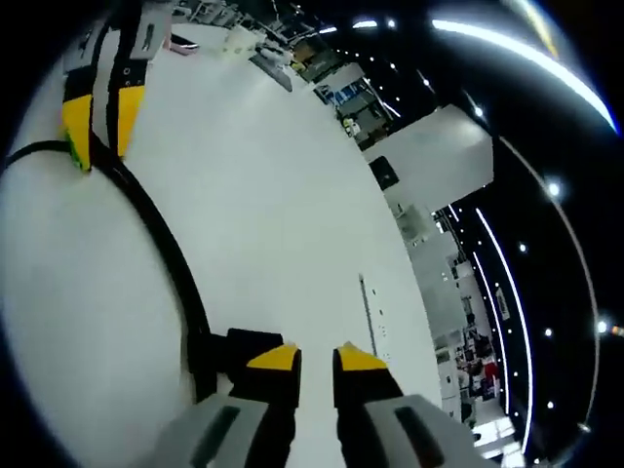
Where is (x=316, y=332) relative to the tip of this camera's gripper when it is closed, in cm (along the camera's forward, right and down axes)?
(4.7, -1.0, 2.1)

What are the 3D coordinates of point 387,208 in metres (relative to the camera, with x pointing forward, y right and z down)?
(0.920, 0.347, -0.191)

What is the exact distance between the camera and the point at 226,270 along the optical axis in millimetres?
130

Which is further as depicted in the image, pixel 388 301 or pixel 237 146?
pixel 388 301

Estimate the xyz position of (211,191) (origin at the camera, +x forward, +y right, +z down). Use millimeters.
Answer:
(144, -82, -45)

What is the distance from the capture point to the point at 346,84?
467.9 cm

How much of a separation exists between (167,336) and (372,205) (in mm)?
645

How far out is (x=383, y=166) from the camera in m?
2.528

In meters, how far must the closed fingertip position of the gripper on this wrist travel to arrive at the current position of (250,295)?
0.061

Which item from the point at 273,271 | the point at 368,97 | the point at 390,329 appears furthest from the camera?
the point at 368,97

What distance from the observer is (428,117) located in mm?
2529

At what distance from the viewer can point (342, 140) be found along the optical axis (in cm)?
82.0

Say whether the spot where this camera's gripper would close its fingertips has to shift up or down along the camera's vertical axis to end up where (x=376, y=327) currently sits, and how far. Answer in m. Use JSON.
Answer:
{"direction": "down", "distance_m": 0.058}

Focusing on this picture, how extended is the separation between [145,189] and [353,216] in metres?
0.363

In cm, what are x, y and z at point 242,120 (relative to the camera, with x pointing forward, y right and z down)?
(22.6, -9.7, -17.3)

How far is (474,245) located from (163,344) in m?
6.499

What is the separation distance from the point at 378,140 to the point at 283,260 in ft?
11.779

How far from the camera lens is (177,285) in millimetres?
96

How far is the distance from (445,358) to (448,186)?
250.0cm

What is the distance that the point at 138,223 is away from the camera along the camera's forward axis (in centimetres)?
8.7

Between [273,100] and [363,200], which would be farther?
[363,200]

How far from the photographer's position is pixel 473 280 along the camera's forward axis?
16.105 ft

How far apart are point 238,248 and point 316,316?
9.5cm

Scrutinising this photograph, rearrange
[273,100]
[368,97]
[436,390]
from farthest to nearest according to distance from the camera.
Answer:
[368,97]
[436,390]
[273,100]

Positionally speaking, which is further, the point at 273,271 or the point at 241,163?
the point at 241,163

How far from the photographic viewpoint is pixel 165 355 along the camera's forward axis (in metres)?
0.073

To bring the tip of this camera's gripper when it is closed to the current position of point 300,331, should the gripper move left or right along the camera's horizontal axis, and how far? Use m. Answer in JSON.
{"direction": "left", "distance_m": 0.023}
